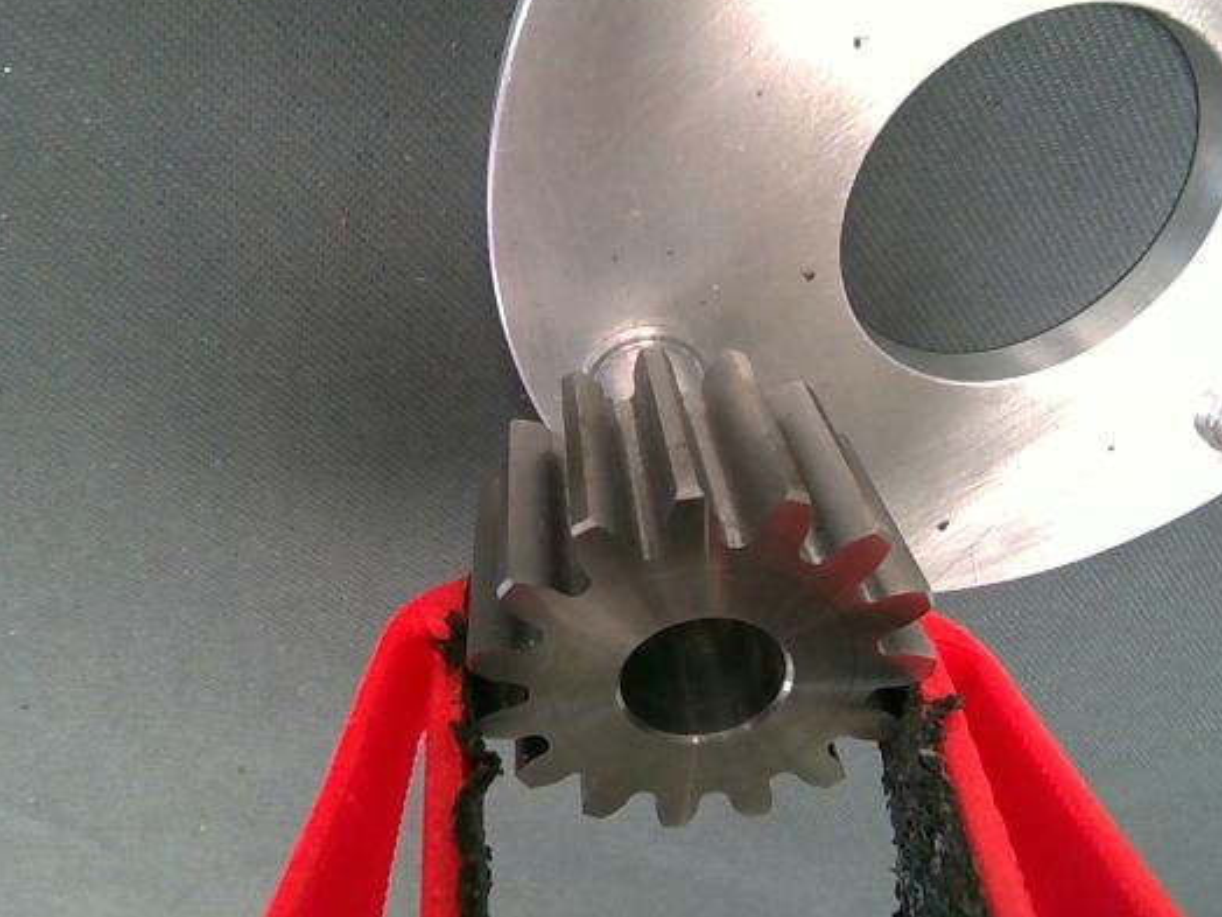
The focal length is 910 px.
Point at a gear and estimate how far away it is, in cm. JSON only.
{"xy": [696, 605], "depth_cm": 7.6}
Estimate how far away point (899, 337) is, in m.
0.128
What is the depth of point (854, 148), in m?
0.106
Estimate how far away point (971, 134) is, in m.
0.113
